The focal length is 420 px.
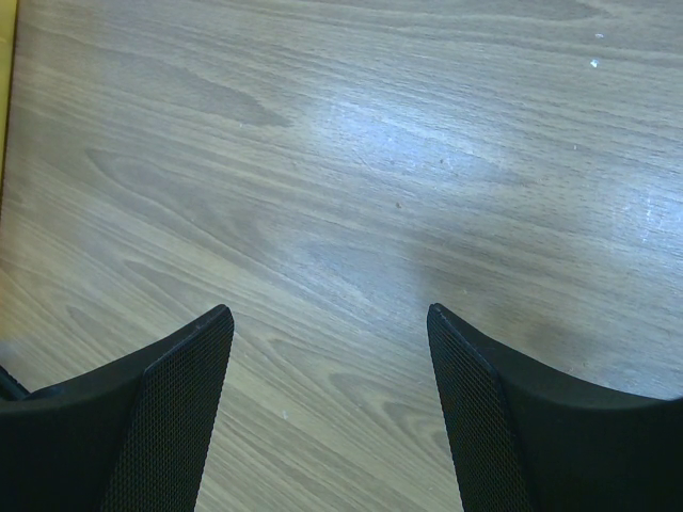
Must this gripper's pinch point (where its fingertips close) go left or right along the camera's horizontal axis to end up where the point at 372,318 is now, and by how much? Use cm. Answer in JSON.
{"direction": "right", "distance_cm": 2.2}

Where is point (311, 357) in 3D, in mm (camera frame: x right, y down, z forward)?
(-20, 59, 249)

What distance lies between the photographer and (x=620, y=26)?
0.17 m

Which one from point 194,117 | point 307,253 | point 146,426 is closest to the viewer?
point 146,426

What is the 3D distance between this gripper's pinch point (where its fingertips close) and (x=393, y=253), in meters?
0.08

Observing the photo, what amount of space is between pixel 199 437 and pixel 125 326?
24.8 centimetres

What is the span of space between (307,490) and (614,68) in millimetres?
275

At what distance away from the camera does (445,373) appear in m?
0.13

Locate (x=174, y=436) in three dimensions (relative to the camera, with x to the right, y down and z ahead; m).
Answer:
(-0.041, 0.043, 0.101)

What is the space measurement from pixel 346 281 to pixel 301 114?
0.10 m

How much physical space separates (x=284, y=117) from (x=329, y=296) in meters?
0.11

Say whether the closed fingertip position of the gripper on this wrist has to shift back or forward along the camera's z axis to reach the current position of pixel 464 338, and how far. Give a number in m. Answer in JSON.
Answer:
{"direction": "back", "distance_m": 0.041}

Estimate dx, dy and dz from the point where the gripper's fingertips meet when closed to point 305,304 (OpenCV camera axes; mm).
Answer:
(-17, 8, 99)

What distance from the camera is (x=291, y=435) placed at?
0.26 metres

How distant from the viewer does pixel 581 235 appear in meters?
0.18

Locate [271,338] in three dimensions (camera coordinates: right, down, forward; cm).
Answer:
(-4.5, 5.0, 26.2)

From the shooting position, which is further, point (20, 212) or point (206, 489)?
point (20, 212)

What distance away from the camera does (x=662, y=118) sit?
164 millimetres

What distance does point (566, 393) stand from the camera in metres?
0.07

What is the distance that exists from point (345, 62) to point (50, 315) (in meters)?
0.34

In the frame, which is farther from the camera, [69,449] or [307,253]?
[307,253]

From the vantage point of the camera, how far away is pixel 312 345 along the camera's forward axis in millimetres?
248

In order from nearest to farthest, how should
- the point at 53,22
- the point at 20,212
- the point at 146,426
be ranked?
the point at 146,426, the point at 53,22, the point at 20,212

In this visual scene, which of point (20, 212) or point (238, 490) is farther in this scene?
point (20, 212)

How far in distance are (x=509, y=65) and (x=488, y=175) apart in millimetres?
49

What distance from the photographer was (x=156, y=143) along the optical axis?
0.29m

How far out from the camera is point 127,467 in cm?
7.9
